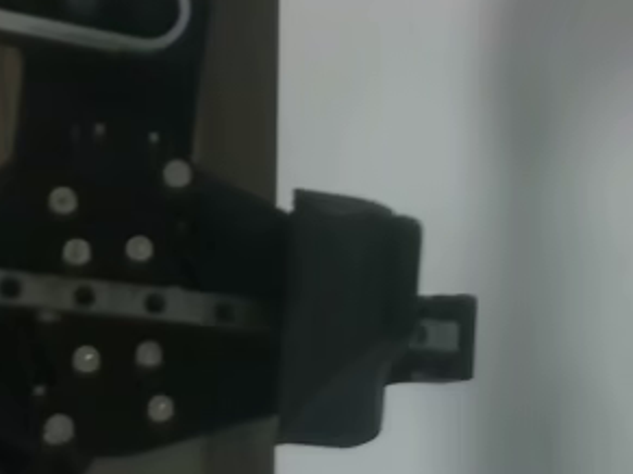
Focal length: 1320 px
Depth difference? point 381,68 vs. point 155,262. Report lengths in centimetres. No need to be exact. -> 28
What is the distance between point 564,18 and point 155,262, measured point to point (centimetres)? No need to be exact. -> 20
From the camera, how far is point 557,151 (centimetres)? No need to be exact. -> 43
How far does point 564,18 lie from the point of view of this shot (centimetres)? No need to be exact. -> 43
Please tell me the depth of point 449,20 as seen from the camera. Report lengths in centimetres. No need to be exact. -> 51
Range to point 46,303 (centimetres)? No need to be exact. -> 28
From where this photo was taken, how far away is point 229,294 (centimetres)? No need to be exact. -> 29
